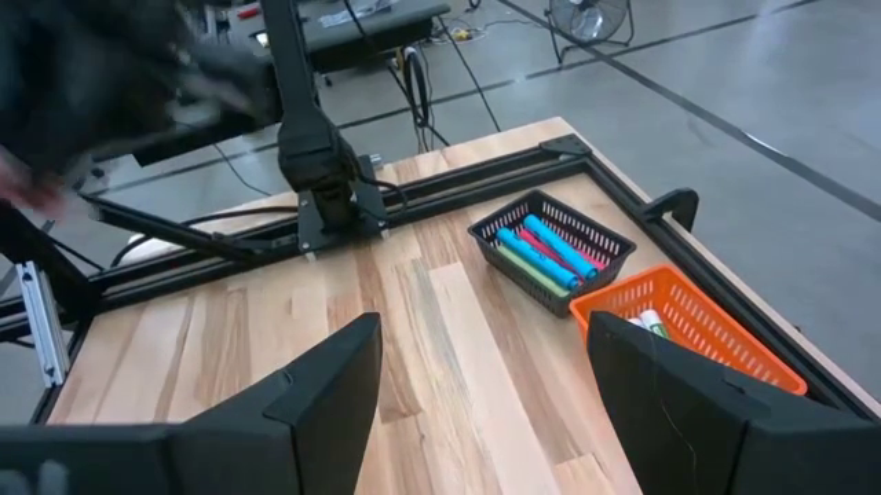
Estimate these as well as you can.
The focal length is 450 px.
In this wrist-cam shot, is the light blue marker seen at (585,270) on the left or the right side of the fingers? right
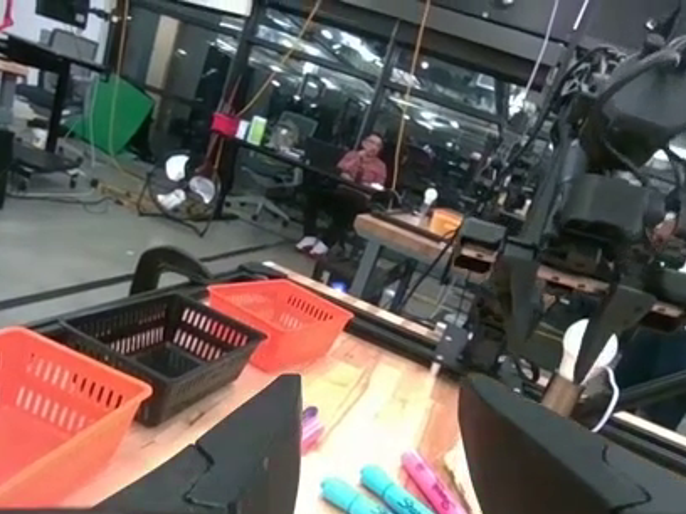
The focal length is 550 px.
In this wrist-cam shot, is the highlighter seen at (412,511) on the left or the right side of the fingers? right
